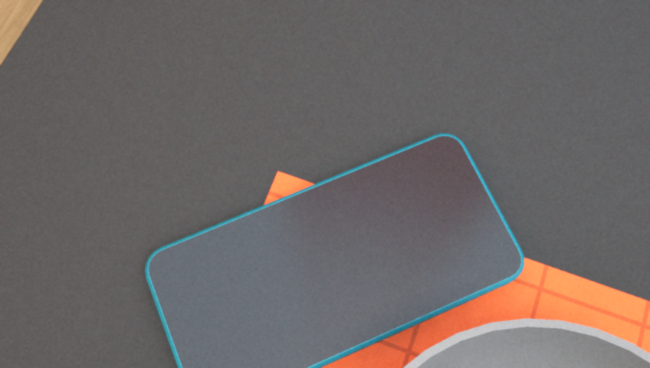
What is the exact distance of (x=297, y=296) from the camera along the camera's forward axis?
1.023 feet

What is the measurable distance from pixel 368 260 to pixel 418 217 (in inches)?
1.22

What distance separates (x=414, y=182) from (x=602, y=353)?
0.109 metres

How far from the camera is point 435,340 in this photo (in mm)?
314

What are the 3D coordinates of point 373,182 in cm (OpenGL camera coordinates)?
(2.3, 0.1, -32.9)

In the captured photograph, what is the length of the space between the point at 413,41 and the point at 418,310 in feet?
0.460

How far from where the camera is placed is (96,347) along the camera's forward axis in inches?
12.32

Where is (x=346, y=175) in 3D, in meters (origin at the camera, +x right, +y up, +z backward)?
(0.010, 0.004, -0.330)

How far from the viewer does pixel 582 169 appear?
341 millimetres

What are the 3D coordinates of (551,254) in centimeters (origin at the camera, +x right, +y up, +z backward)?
(10.5, -3.3, -32.7)

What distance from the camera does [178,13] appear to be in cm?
37.0

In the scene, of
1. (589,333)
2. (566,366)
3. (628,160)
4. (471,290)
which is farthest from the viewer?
(628,160)

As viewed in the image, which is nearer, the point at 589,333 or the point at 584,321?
the point at 589,333

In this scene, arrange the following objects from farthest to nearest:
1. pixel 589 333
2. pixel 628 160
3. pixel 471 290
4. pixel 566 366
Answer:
1. pixel 628 160
2. pixel 471 290
3. pixel 566 366
4. pixel 589 333

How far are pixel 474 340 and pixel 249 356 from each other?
0.097 metres

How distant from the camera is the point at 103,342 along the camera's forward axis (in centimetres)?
31.4

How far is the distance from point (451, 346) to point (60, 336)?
0.173 meters

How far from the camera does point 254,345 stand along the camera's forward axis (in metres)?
0.305

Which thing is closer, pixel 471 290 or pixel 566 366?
pixel 566 366

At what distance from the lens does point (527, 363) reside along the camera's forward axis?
0.284 m

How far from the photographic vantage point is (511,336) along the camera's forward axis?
0.883ft

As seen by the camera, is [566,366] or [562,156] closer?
[566,366]

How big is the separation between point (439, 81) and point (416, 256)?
0.094 m
